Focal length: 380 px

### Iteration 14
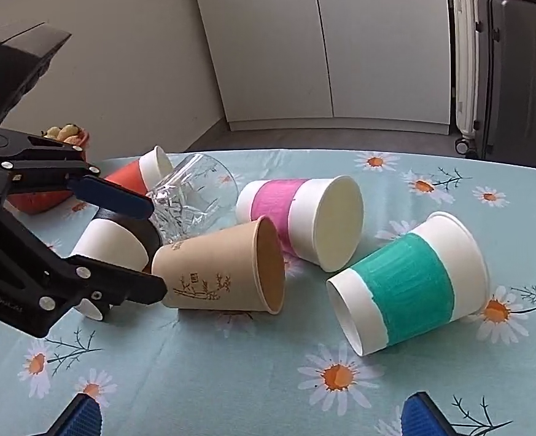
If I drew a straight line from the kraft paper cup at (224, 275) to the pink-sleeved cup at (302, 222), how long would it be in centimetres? About 7.0 centimeters, straight-line.
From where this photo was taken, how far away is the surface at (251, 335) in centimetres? Its depth is about 26.5 centimeters.

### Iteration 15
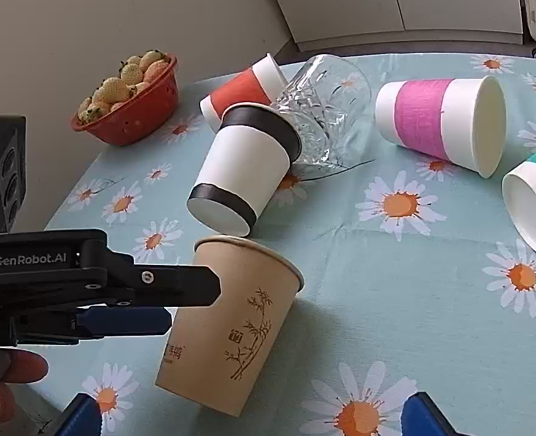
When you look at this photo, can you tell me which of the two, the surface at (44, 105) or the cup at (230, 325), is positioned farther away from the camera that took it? I think the surface at (44, 105).
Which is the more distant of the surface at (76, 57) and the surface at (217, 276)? The surface at (76, 57) is further.
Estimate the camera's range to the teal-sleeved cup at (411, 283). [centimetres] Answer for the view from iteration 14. About 20.8 centimeters from the camera.
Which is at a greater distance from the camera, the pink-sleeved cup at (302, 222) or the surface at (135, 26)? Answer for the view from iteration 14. The surface at (135, 26) is the more distant one.
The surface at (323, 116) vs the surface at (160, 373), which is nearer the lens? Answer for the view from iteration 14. That's the surface at (160, 373).
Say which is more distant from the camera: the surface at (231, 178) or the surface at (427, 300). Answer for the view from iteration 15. The surface at (231, 178), it's more distant.
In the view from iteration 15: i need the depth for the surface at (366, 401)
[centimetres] Looks like 18.2 centimeters.
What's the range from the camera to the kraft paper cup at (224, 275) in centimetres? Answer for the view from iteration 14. I'd estimate 25.0 centimeters.
